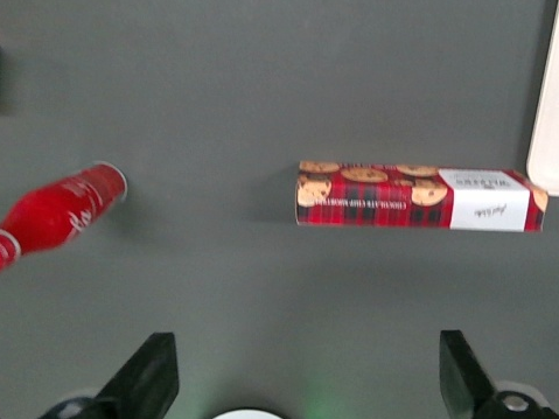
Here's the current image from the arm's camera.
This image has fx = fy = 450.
Query: gripper pushed 400 millimeters where it points... still short of the box at [336, 193]?
Result: no
Query: Where is the box at [336, 193] left-right relative to the gripper fingers, and how far? Reply in plain English.
Result: It comes to 12 millimeters to the right.
Query: Teleop check: in the wrist view, should I jog up or down to line up with the box at [336, 193], and how far? Reply in plain English.
Result: A correction of 8 millimeters up.
